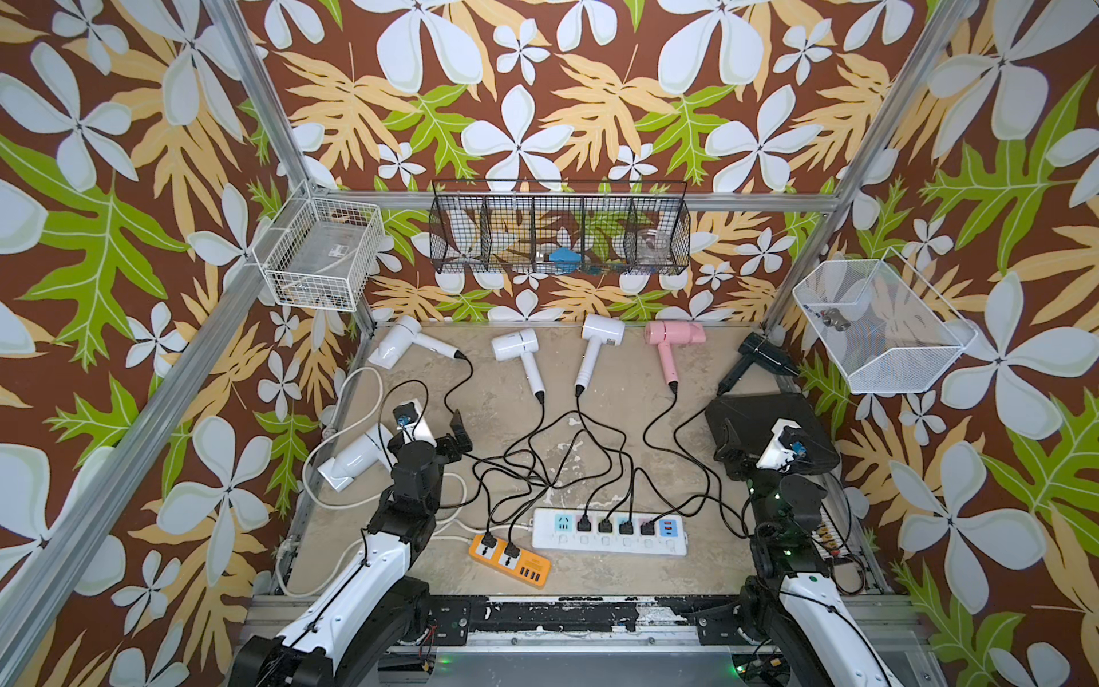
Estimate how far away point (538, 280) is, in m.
1.156
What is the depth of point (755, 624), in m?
0.675
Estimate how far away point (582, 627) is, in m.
0.760
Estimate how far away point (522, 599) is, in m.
0.790
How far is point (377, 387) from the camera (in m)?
1.075
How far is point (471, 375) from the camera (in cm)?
111.4
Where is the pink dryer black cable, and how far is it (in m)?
(626, 528), 0.814 m
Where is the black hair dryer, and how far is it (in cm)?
(767, 354), 111.5 cm
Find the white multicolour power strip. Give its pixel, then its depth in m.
(553, 528), 0.838 m
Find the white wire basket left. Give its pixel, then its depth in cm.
(311, 252), 87.1 cm
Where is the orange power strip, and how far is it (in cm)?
(525, 567), 79.2 cm
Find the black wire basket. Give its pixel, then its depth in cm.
(486, 226), 98.3 cm
